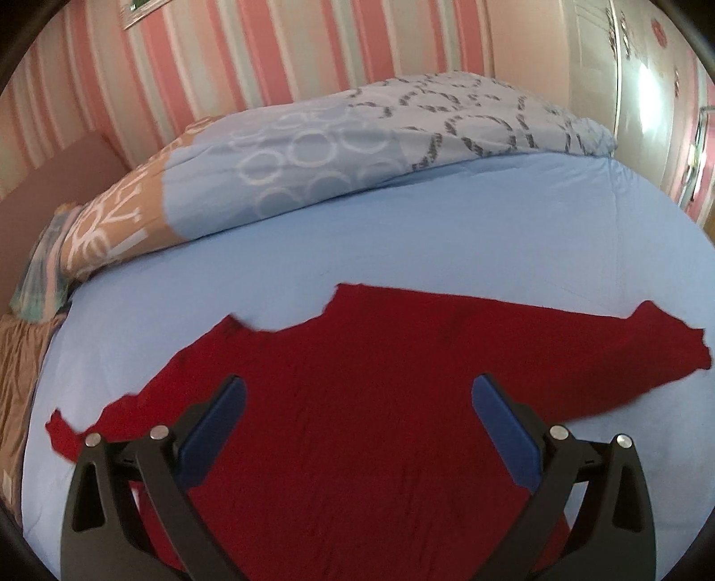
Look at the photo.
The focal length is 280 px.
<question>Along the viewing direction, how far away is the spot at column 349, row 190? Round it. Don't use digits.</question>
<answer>forty-eight centimetres</answer>
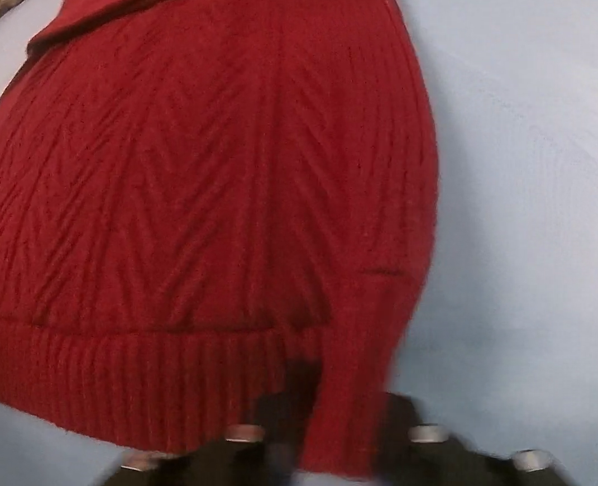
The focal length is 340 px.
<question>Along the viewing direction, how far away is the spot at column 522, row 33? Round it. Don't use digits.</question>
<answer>twenty centimetres</answer>
